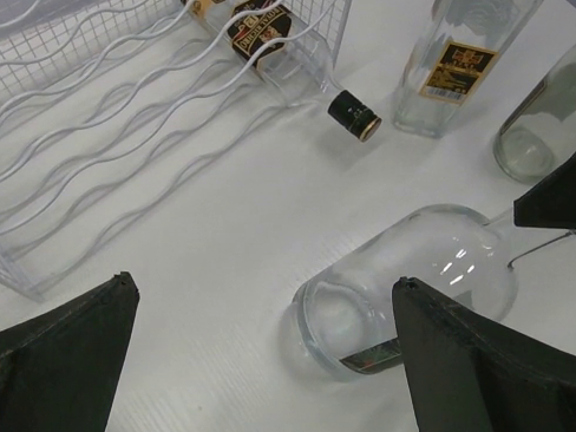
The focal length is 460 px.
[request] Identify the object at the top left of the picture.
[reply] It is a white wire rack with wavy bars.
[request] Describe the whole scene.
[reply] Several clear glass bottles sit on a white surface, some lying down and others standing upright. A white wavy wire rack is at the upper left with a labelled, black-capped bottle in it. Dark gripper fingers reach in from the edges of the view.
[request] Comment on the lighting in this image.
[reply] The scene is evenly but somewhat dimly lit, with bright reflections on the glass.
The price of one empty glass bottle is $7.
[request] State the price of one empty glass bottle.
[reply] $7
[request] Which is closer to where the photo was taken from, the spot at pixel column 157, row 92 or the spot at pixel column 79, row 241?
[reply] spot at pixel column 79, row 241
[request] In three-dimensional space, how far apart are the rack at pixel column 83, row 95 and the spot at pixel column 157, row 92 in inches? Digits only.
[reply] 3.0
